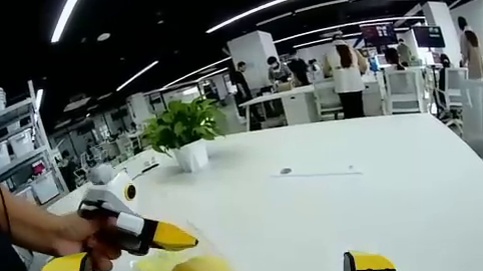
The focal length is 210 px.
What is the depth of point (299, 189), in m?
0.531
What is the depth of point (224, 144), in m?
1.233
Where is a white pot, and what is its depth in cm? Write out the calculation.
Position in the image: (192, 155)
Endpoints: (178, 163), (207, 151)
Span in pixels = sqrt((207 - 178)^2 + (163 - 151)^2) = 31 px
Physical span ≈ 14.1 cm
Depth = focal length * physical span / span in pixels = 210 * 14.1 / 31 = 95.5 cm
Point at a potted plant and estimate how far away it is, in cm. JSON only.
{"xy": [179, 132], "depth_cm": 82.4}
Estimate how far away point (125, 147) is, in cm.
572.8
